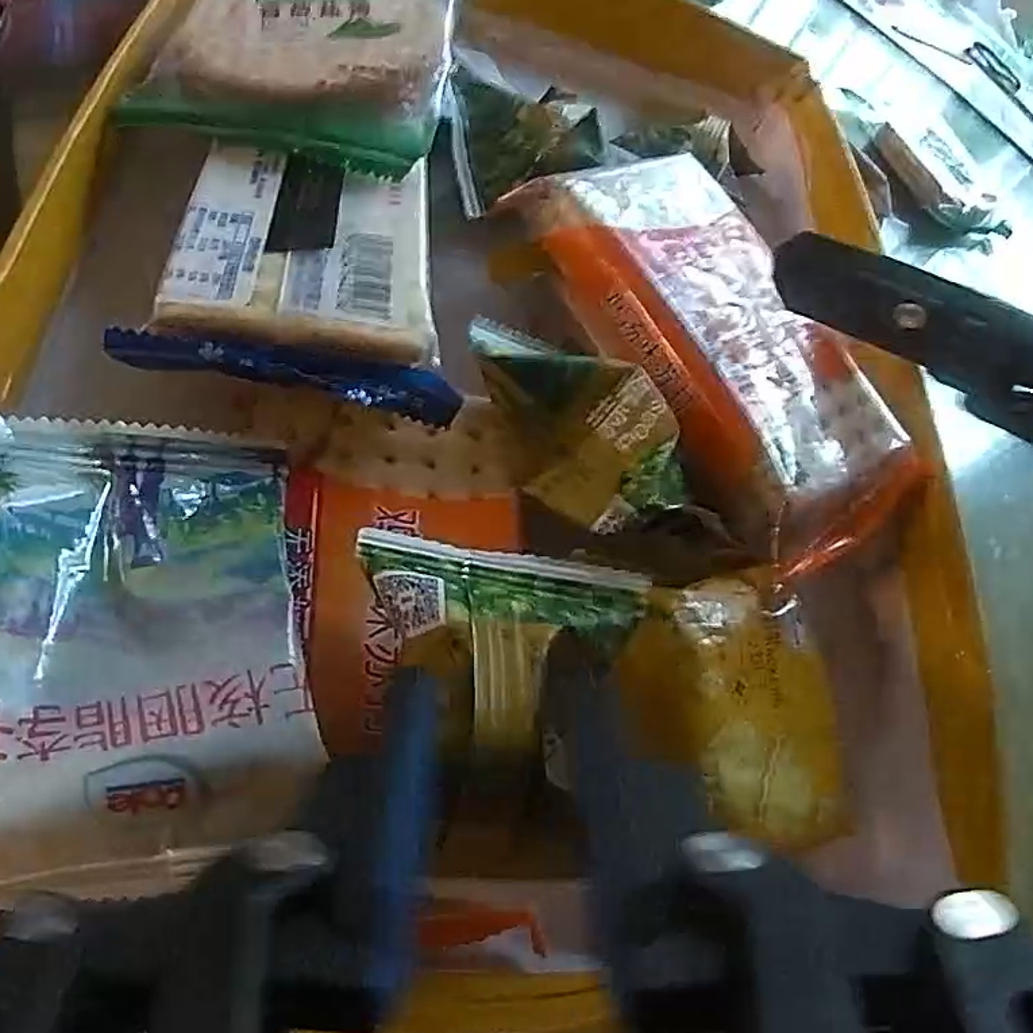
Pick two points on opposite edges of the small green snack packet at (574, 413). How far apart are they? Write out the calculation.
True size ≈ 3.0 cm
Edge pixels: (519, 434), (653, 385)
Apparent size = √((653 - 519)² + (434 - 385)²) = 143 px
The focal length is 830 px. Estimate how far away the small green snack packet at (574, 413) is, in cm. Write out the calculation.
Depth = focal length · true size / apparent size = 830 · 3.0 / 143 = 17.4 cm
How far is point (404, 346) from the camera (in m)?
0.158
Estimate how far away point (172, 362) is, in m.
0.148
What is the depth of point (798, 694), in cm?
17.0
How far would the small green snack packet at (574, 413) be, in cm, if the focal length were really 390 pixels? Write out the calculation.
Depth = focal length · true size / apparent size = 390 · 3.0 / 143 = 8.2 cm
